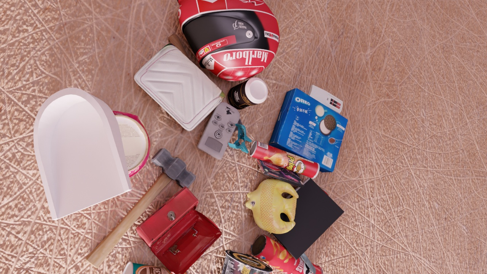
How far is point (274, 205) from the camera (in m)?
0.99
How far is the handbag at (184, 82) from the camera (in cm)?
89.9
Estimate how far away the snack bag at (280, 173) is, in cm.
106.2
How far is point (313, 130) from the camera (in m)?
1.10
